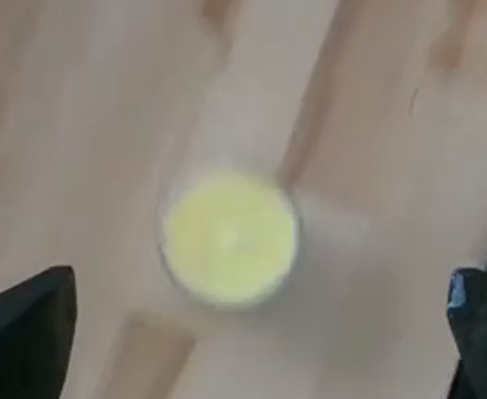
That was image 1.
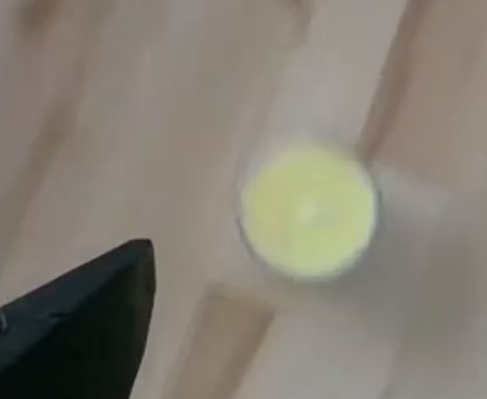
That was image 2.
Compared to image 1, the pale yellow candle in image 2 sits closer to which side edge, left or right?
right

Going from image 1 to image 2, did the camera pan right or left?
left

